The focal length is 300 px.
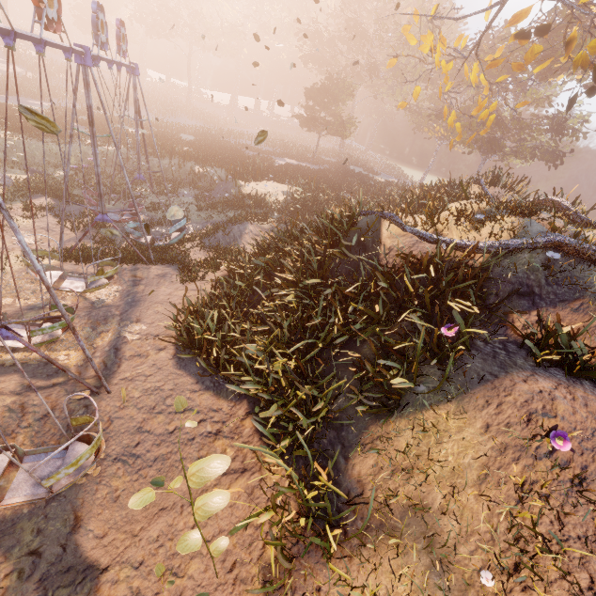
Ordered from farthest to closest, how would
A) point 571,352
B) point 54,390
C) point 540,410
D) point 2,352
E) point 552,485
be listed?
point 2,352, point 54,390, point 571,352, point 540,410, point 552,485

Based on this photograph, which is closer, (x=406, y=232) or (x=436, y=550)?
(x=436, y=550)

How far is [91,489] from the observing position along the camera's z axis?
5.46m

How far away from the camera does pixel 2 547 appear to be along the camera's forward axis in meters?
4.43

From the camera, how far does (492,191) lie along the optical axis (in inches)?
613

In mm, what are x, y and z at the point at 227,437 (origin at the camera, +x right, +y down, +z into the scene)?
(-1534, 3019, 6499)

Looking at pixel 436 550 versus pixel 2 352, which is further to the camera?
pixel 2 352

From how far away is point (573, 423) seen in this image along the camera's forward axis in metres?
4.34

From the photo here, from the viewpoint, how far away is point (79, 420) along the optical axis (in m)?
5.15

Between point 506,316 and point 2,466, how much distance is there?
9.77 meters

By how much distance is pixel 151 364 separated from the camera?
7553mm

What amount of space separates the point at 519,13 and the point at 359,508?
1792 cm

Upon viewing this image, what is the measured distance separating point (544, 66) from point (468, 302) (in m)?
16.2

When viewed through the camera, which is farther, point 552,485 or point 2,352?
point 2,352

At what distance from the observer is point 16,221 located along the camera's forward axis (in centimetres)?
1196

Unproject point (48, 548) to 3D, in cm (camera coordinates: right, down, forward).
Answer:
(-386, 388, 466)

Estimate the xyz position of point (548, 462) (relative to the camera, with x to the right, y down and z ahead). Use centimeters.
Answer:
(347, 227, 415)

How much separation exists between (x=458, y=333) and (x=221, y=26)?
60036mm

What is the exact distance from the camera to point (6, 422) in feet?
18.8

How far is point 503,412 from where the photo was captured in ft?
15.3

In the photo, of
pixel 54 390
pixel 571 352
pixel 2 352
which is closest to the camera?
pixel 571 352

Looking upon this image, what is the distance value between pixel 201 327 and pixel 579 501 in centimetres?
811

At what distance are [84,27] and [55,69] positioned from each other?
17.4 meters
